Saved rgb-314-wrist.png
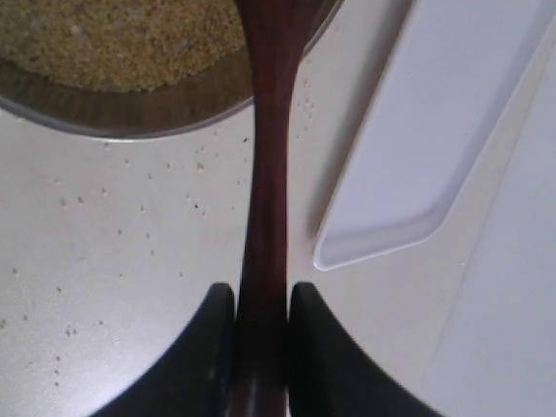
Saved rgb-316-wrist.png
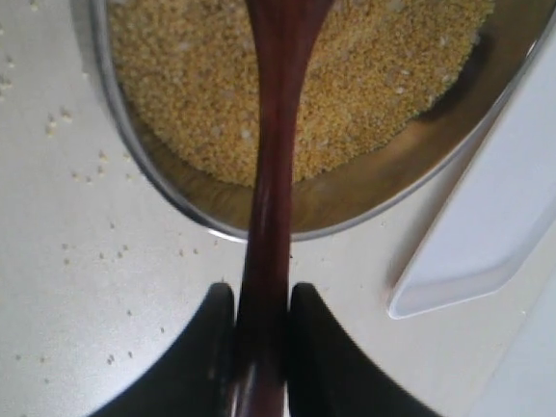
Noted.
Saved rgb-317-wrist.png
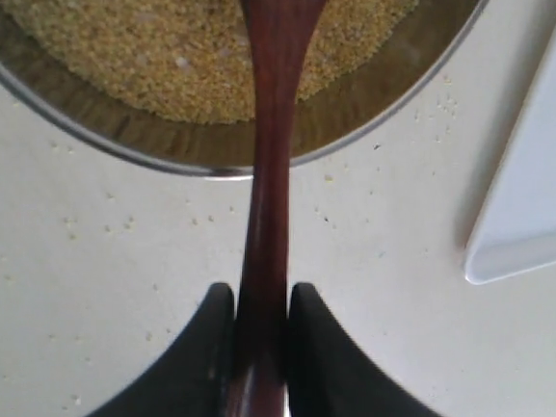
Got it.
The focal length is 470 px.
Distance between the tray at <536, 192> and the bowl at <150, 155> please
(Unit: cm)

28.7

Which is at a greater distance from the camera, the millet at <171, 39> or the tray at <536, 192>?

tray

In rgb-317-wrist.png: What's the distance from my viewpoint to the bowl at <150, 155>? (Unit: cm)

10.6

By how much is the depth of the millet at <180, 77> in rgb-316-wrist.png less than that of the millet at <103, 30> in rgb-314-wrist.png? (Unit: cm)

2.0

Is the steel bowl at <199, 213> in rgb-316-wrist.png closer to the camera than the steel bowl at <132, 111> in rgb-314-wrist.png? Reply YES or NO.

YES

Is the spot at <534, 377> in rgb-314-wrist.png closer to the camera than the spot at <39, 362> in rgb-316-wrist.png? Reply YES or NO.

NO

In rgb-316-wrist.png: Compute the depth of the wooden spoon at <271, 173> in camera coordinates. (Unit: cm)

10.5

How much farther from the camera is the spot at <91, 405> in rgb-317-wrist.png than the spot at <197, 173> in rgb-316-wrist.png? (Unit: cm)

10.6

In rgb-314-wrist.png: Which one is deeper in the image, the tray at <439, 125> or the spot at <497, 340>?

spot at <497, 340>

